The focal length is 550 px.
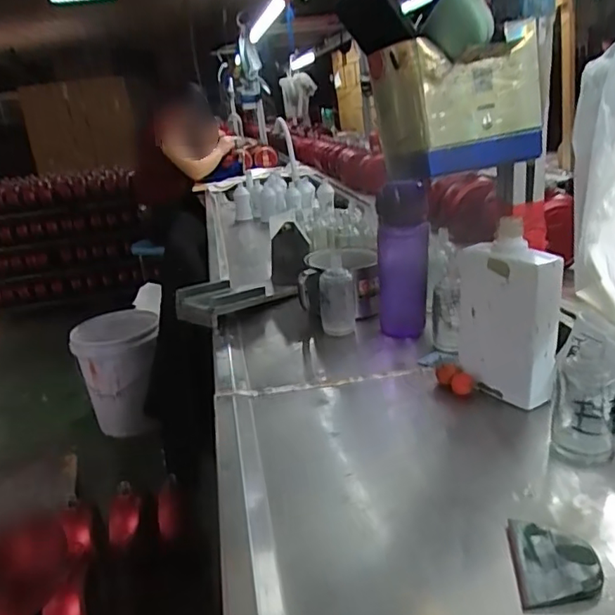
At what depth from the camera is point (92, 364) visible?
5.832 ft

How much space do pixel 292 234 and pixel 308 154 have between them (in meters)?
1.690

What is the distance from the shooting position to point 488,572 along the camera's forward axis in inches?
26.63

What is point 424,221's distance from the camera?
0.808 m

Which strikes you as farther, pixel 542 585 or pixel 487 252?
pixel 487 252

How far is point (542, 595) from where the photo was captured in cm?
39.4

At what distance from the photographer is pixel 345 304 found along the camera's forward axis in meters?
0.863

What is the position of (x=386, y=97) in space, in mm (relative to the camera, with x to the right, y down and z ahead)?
(88, -236, 620)

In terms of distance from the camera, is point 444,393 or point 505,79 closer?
point 505,79

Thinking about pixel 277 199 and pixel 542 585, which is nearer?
pixel 542 585

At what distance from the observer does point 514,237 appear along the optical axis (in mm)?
616

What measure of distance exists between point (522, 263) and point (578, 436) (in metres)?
0.189

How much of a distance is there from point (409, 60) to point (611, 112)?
0.755 feet

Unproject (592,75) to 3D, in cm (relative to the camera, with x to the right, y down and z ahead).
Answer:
(21.5, -17.5, 41.8)

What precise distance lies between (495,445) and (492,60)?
0.437 m

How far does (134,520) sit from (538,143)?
33.17 inches

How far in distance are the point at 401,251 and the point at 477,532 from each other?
402 millimetres

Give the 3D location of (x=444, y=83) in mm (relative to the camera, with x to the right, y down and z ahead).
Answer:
(141, -230, 568)

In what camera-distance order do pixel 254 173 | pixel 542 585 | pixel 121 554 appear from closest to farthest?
pixel 542 585 < pixel 121 554 < pixel 254 173

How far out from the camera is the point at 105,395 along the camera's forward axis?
1846 millimetres

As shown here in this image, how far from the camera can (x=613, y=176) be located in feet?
1.370

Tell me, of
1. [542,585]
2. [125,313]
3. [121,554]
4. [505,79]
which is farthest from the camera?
[125,313]

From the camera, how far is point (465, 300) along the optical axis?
0.683 meters
